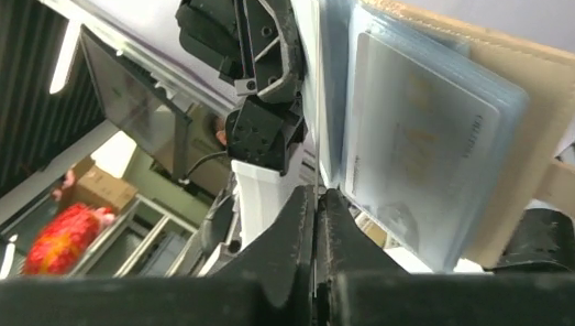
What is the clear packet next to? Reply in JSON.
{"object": "clear packet", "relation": "next to", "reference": "tan board"}
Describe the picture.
A tilted wrist-camera view shows dark gripper fingers near a clear, card-like packet against a tan board, with a black and white robot arm, a screen, a cardboard box and a red bundle in the background.
Let me know whether the point at column 545, row 117 is farther from the camera than 0.072 meters.
Yes
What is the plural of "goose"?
Geese
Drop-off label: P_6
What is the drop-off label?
The drop-off label is P_6.
Depth to the surface at column 1, row 159, please. Report lengths in m.
Roughly 3.9 meters
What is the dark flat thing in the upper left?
It looks like a screen or monitor.
